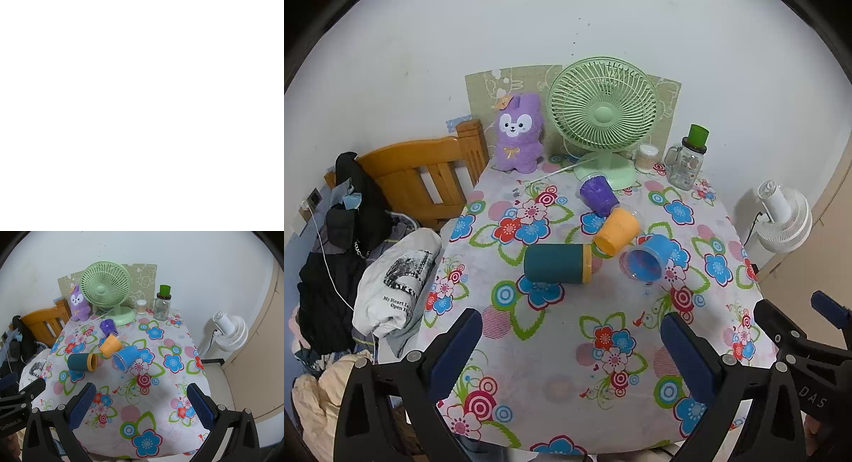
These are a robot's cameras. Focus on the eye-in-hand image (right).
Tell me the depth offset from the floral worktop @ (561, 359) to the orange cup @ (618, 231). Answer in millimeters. 83
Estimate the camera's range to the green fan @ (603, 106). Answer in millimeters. 334
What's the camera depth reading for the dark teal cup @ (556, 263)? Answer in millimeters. 348
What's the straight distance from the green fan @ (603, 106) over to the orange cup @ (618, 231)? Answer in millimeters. 233
